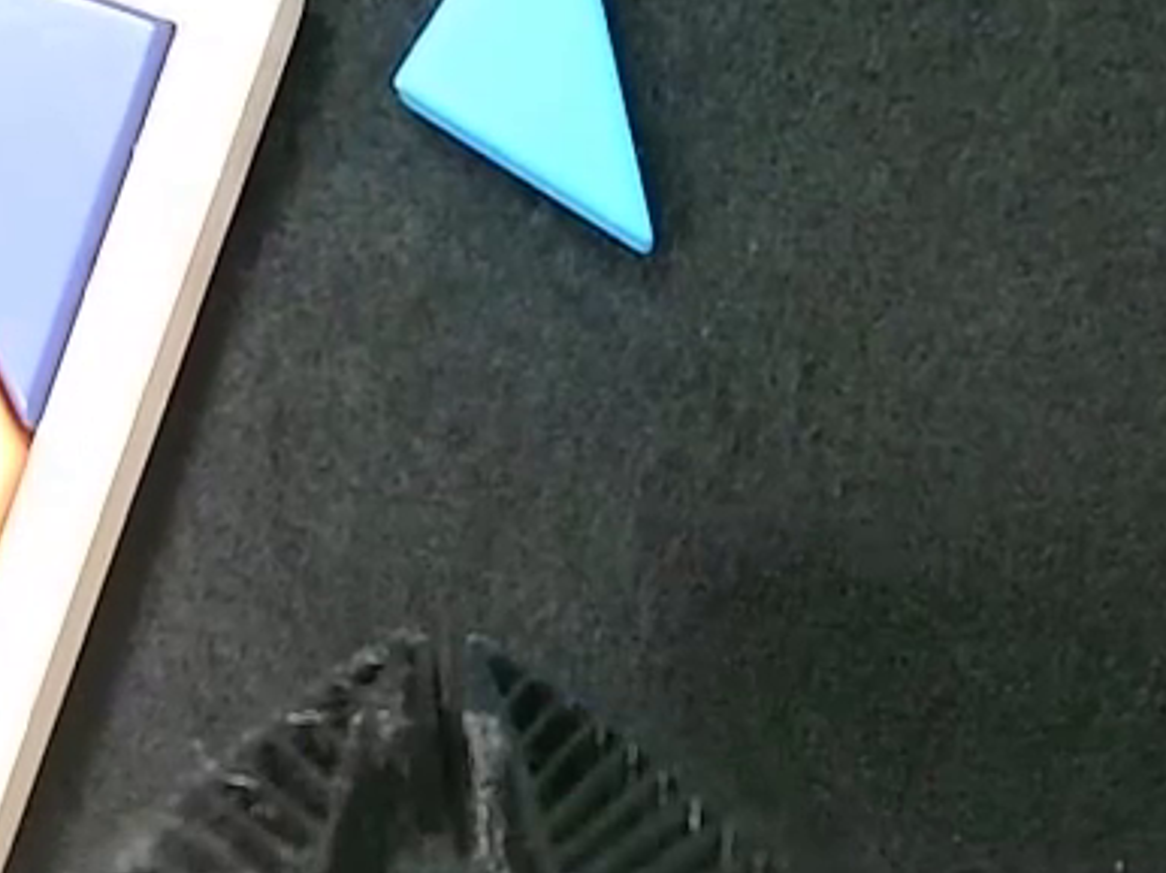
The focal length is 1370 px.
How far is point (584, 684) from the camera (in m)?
0.160
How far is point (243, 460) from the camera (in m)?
0.161
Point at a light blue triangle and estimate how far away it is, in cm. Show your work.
Location: (536, 52)
Edges: (393, 83), (611, 37)
Size in the image = √((611 − 393)² + (83 − 37)²) = 223 px
Actual size ≈ 2.5 cm
Depth = focal length × actual size / size in the image = 1370 × 2.5 / 223 = 15.4 cm
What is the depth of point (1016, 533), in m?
0.159
